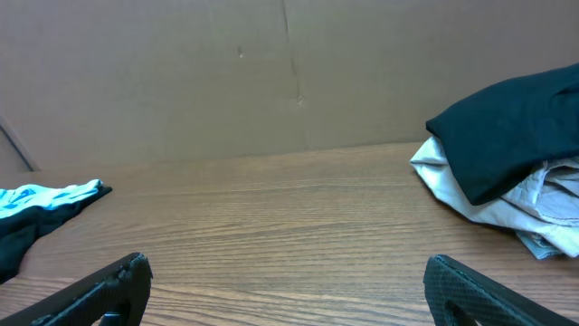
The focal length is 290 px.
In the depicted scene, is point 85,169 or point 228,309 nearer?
point 228,309

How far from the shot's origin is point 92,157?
79.8cm

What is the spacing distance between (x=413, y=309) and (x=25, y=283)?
505 millimetres

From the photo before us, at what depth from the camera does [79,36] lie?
0.625 metres

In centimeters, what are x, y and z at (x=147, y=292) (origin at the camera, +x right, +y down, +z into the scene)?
(-4.5, 4.2, 9.4)

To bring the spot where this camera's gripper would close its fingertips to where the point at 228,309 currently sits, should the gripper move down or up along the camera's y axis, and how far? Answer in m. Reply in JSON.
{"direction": "down", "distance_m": 0.122}

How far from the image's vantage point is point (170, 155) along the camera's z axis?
2.414ft

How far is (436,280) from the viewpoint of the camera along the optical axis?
89 millimetres

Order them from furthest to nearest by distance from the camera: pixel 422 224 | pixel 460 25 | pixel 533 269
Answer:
pixel 460 25
pixel 422 224
pixel 533 269

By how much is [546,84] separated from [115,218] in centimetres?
66.5

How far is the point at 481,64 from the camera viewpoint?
1.636 ft

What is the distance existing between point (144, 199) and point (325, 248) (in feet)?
1.288

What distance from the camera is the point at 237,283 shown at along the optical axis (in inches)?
13.39

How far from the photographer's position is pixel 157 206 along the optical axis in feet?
1.773

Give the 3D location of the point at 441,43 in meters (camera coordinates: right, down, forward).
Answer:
(0.262, -0.202, 0.495)

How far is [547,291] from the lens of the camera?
264 millimetres

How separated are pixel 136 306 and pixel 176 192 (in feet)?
1.713

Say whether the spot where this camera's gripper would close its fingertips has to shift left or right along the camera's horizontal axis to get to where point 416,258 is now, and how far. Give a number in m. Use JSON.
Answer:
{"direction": "right", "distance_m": 0.145}

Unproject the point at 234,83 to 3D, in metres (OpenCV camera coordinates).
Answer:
(-0.107, -0.161, 0.606)

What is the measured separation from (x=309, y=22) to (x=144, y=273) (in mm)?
519

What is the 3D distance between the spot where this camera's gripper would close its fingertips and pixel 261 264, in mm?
282

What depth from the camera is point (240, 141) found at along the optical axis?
0.674 m

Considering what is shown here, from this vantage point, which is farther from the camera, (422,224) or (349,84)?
(349,84)

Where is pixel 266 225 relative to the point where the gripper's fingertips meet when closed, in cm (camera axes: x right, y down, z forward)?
(-3.0, 5.9, 33.4)

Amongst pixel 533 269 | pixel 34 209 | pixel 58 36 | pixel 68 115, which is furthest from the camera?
pixel 68 115

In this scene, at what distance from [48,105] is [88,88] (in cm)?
15.0

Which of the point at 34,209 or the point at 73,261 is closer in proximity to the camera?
the point at 73,261
